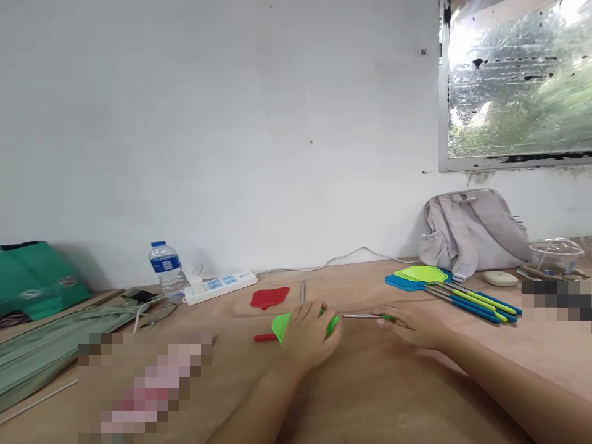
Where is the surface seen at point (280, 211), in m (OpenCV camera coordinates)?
(-0.050, -0.049, 0.729)

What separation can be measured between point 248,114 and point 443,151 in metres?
0.702

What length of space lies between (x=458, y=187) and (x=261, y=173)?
0.747 m

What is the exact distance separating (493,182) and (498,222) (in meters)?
0.279

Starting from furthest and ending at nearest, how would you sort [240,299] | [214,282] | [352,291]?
[214,282], [240,299], [352,291]

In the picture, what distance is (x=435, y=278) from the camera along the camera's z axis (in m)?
0.504

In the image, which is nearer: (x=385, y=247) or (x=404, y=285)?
(x=404, y=285)

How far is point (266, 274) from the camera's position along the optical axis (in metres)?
0.770

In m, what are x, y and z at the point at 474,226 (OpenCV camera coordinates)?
(0.608, 0.022, 0.564)

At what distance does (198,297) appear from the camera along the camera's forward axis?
2.124 feet

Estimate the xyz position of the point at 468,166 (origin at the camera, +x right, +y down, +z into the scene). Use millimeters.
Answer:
(714, -311, 695)

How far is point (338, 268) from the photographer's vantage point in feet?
2.341

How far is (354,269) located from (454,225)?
403 mm

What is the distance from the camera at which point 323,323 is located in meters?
0.310

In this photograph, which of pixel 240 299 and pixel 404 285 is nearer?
pixel 404 285

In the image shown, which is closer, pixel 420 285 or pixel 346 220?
pixel 420 285

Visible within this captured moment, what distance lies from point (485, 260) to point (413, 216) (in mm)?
298

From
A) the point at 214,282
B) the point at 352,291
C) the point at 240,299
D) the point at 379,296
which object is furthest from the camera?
the point at 214,282

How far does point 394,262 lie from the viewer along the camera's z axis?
2.266 feet

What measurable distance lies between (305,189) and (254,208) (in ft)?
0.646

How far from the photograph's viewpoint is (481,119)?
18.154 ft

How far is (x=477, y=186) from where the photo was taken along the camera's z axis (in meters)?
0.665

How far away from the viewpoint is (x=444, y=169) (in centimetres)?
67.7
